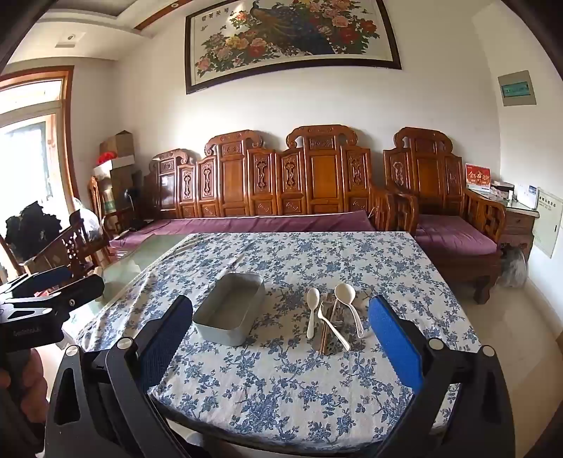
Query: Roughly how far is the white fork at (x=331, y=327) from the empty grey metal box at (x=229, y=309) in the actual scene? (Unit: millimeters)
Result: 262 millimeters
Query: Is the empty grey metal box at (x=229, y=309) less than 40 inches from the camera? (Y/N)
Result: Y
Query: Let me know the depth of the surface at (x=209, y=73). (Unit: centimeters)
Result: 140 centimeters
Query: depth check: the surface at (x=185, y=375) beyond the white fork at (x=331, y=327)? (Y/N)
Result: N
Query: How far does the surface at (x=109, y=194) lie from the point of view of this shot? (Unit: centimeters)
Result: 159 centimeters
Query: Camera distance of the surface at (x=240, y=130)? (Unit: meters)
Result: 1.58 meters
